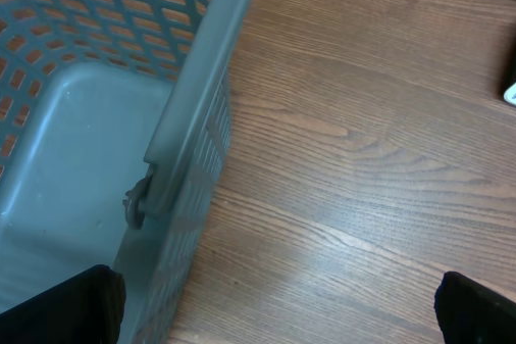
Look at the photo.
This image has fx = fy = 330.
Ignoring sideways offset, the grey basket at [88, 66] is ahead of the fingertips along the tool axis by 344 mm.
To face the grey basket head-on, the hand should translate 230 mm left and 8 mm up.
